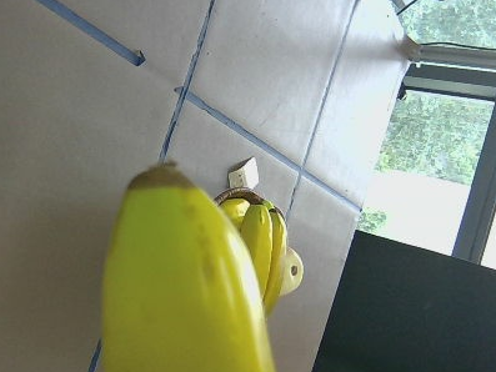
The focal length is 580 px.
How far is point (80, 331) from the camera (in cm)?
62.5
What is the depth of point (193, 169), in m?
0.728
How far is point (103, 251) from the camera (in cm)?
62.4
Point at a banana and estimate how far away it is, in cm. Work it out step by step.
Location: (188, 358)
Endpoints: (103, 337), (263, 315)
Size in the image = √((263 - 103)² + (337 - 315)²) = 162 px
Actual size ≈ 4.1 cm
Distance from the camera = focal length × actual size / size in the image = 580 × 4.1 / 162 = 14.7 cm
